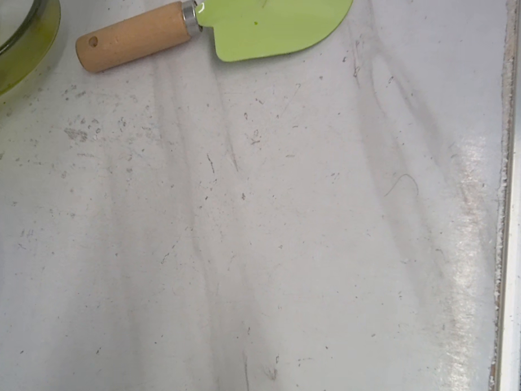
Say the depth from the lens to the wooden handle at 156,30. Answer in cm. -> 24.4
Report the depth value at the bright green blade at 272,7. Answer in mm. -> 241
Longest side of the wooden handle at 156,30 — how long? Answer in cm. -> 7.4
